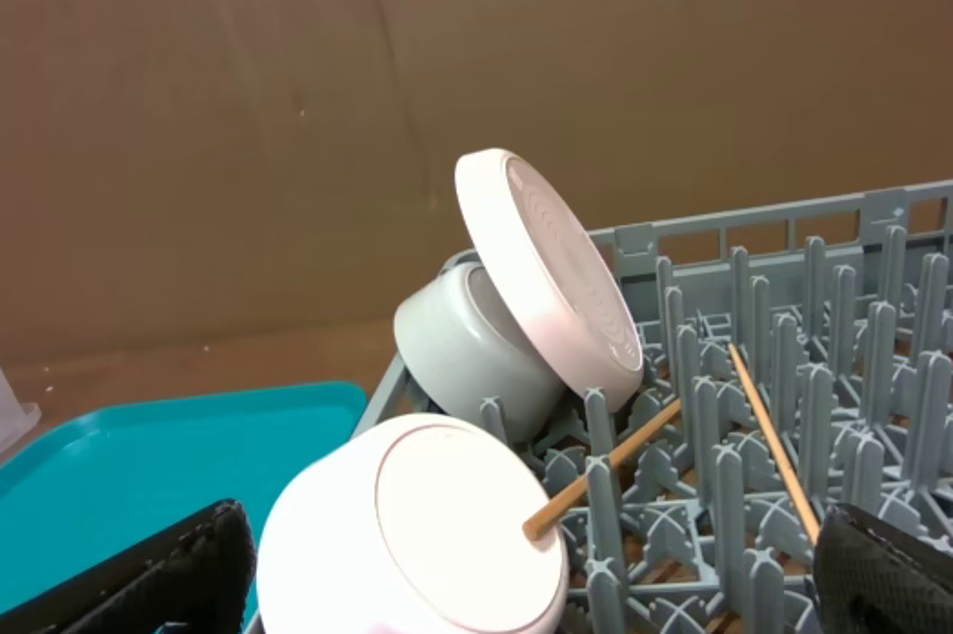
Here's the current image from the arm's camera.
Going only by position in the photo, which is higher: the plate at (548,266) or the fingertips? The plate at (548,266).
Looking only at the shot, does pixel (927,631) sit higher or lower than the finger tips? Lower.
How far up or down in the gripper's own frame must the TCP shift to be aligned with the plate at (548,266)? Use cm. 3.2 cm down.
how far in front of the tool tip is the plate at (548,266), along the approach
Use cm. 21.7 cm.
